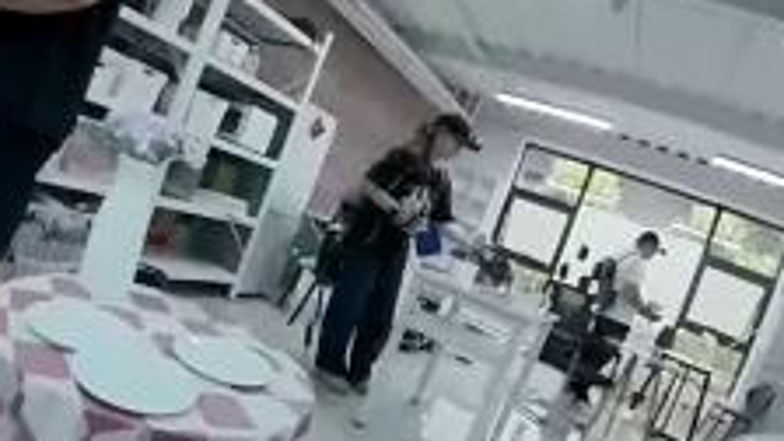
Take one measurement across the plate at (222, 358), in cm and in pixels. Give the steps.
Physical span ≈ 15.5 cm
Edges: (171, 347), (273, 372)
Span in pixels = sqrt((273 - 171)^2 + (372 - 347)^2) = 105 px
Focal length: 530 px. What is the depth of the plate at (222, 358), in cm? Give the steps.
Depth = focal length * physical span / span in pixels = 530 * 15.5 / 105 = 78.2 cm
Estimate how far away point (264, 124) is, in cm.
330.1
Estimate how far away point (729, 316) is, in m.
4.752
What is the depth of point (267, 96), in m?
3.243
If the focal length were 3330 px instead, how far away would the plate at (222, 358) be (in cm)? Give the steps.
Depth = focal length * physical span / span in pixels = 3330 * 15.5 / 105 = 491.6 cm
